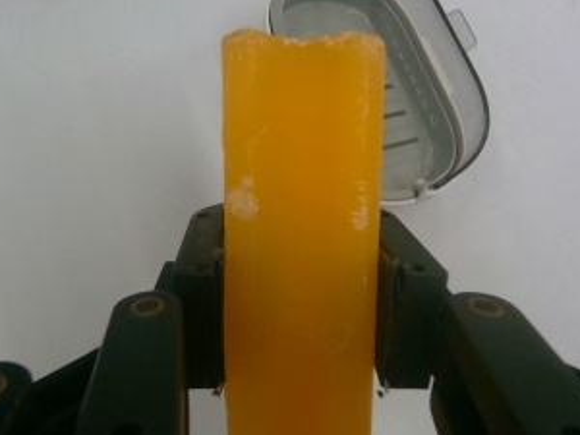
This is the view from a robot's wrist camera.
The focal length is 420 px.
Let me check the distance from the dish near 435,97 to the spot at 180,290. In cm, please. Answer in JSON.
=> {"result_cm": 18.4}
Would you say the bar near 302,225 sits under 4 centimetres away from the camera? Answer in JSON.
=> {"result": false}
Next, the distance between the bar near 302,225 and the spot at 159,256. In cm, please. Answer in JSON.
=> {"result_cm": 16.2}
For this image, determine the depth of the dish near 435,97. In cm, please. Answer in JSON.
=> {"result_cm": 21.6}
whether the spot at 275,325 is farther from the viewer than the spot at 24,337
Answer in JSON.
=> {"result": false}
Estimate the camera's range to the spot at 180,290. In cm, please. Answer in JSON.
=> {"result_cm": 7.5}
